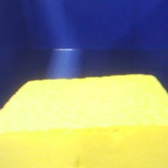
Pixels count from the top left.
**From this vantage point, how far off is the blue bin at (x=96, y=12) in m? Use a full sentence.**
The blue bin at (x=96, y=12) is at a depth of 0.591 metres.

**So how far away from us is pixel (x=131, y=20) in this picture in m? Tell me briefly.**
Pixel (x=131, y=20) sits 0.597 metres from the camera.

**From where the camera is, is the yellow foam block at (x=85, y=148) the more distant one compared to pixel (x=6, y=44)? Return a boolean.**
False

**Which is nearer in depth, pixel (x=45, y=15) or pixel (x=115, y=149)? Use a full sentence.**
Of pixel (x=45, y=15) and pixel (x=115, y=149), the shallower in depth is pixel (x=115, y=149).

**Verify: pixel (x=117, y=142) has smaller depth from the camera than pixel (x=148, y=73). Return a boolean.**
True

